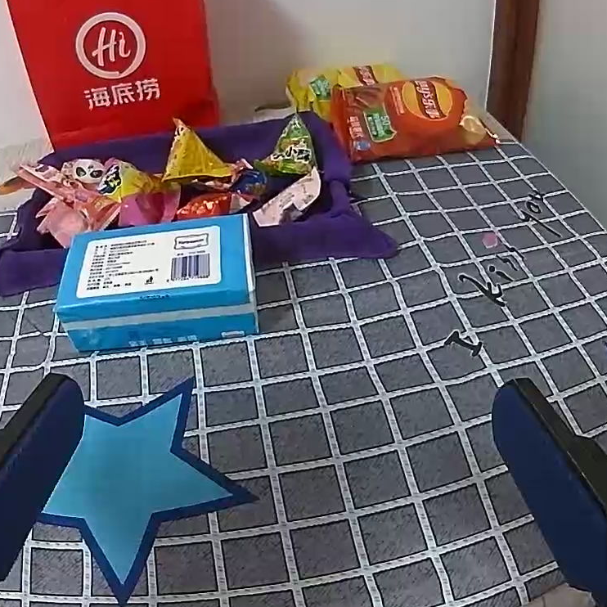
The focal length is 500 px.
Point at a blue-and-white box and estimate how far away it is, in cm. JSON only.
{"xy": [181, 281], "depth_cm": 36.7}
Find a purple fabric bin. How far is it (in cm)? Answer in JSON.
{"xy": [330, 230], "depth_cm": 44.9}
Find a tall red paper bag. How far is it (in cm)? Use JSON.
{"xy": [108, 20], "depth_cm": 51.2}
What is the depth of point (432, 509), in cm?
27.5
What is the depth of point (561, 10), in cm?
60.7
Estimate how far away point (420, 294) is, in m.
0.415
